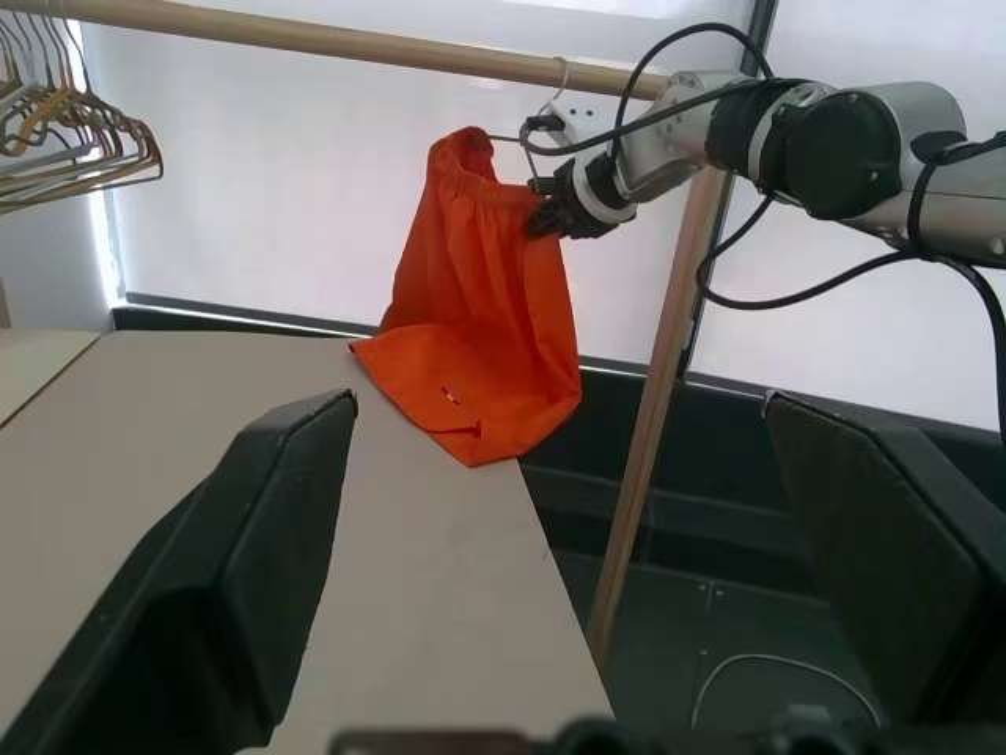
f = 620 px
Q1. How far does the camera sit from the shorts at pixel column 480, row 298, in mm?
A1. 620 mm, roughly.

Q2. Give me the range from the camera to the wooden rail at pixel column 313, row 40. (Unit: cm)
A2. Somewhere near 60.5 cm.

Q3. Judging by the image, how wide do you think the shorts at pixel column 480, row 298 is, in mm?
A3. It measures about 217 mm.

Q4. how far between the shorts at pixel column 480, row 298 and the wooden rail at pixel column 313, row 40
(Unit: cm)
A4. 30.2 cm

